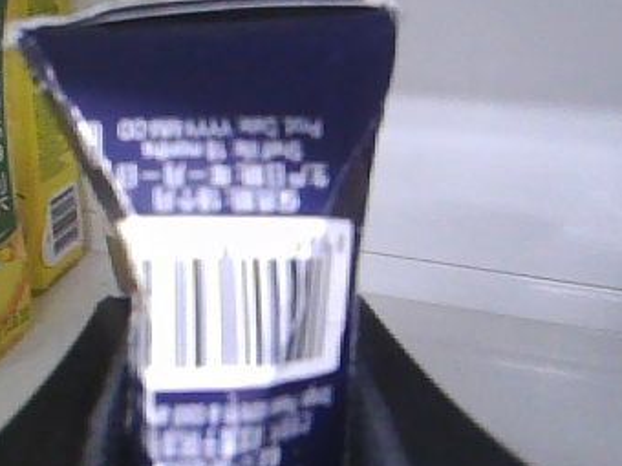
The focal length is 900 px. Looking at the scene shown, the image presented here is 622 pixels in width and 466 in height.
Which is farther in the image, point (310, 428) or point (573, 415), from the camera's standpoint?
point (573, 415)

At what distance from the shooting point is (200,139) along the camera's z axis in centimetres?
8.5

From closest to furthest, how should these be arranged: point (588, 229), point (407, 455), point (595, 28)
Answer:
point (407, 455)
point (595, 28)
point (588, 229)

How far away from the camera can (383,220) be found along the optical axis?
39.0cm

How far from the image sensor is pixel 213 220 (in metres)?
0.09

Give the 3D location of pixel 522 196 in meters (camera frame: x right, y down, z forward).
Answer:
(0.084, -0.015, 0.373)

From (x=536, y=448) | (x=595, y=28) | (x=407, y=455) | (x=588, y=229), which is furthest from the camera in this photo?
(x=588, y=229)

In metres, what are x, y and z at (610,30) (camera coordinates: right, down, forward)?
(0.110, -0.076, 0.341)

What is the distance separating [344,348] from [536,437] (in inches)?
9.14

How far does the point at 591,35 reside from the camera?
34.3 cm

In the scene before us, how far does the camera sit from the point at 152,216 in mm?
85

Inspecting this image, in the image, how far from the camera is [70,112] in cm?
8.5

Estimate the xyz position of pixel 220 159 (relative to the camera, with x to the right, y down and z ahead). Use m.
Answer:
(-0.009, -0.007, 0.085)

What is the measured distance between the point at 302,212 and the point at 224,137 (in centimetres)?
1.1

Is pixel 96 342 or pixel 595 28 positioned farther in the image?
pixel 595 28

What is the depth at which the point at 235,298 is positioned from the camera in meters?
0.09

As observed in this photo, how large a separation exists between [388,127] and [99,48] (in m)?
0.29

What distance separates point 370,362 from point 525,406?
24.4cm

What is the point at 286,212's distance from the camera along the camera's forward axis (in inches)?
3.43

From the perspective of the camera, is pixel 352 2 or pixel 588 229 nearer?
pixel 352 2

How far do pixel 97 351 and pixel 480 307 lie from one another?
12.18 inches

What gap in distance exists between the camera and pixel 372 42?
0.296 ft

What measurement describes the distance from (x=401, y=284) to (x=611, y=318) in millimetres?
83
